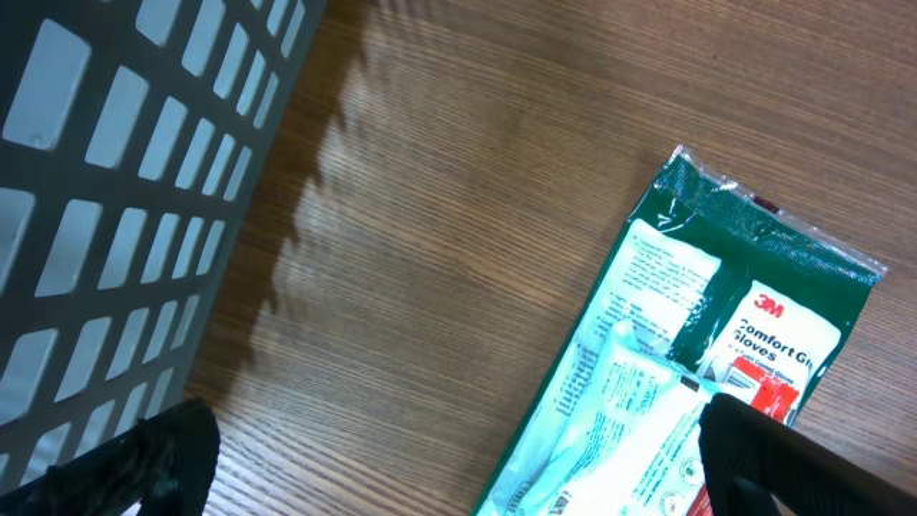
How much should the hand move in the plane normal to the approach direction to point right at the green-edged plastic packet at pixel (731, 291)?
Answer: 5.9 in to the right, 2.2 in down
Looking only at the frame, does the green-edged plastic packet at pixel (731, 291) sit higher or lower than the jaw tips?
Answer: higher
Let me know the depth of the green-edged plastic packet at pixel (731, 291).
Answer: 10.0 in
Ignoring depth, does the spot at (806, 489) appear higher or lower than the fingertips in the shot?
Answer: lower
